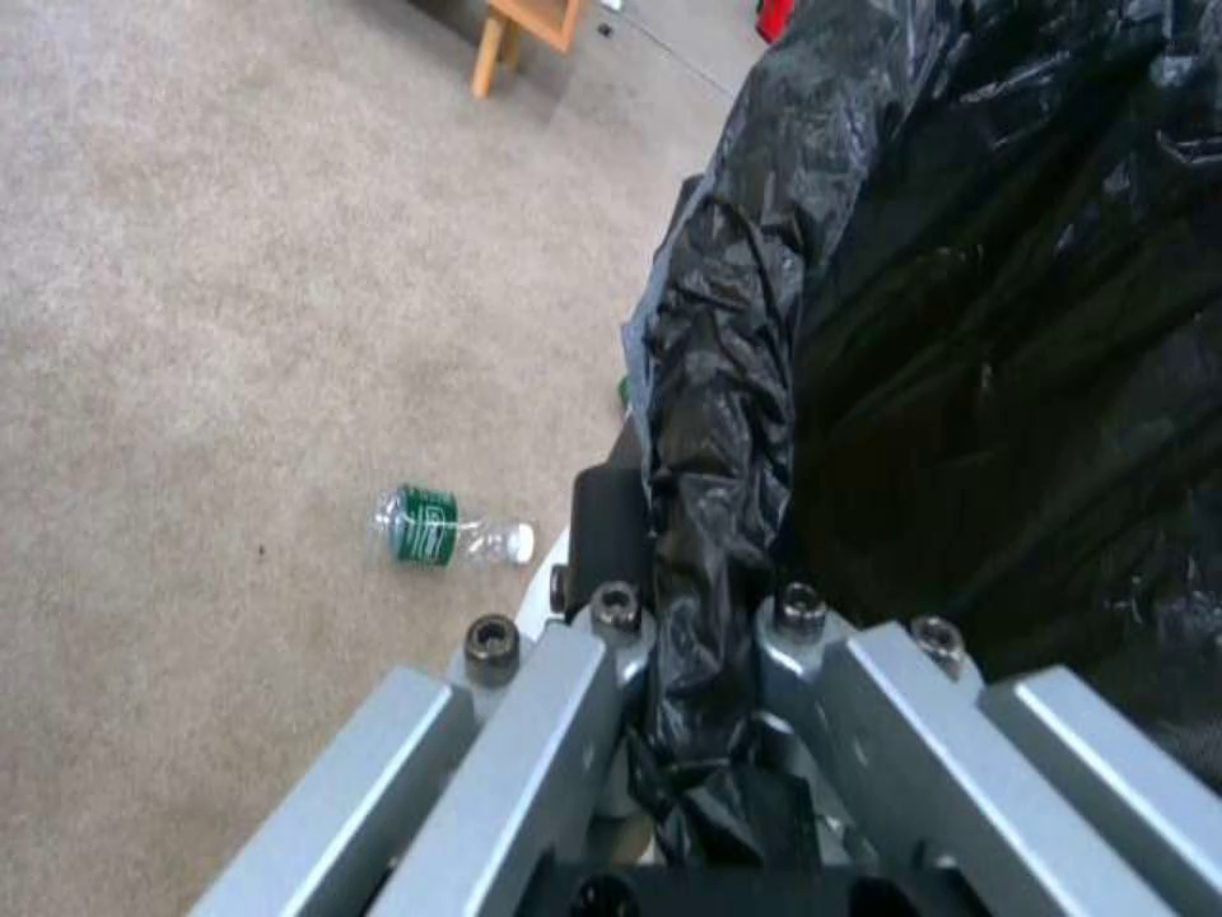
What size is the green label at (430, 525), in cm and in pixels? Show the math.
True span ≈ 5.2 cm
Edge pixels: (402, 523), (456, 528)
Span in pixels = √((456 - 402)² + (528 - 523)²) = 54 px
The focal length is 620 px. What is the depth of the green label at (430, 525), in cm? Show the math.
Distance from the camera = focal length × true span / span in pixels = 620 × 5.2 / 54 = 59.7 cm
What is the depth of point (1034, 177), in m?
0.169
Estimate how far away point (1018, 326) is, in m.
0.187
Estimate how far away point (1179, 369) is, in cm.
17.4
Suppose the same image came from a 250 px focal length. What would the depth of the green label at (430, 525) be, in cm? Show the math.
Distance from the camera = focal length × true span / span in pixels = 250 × 5.2 / 54 = 24.1 cm
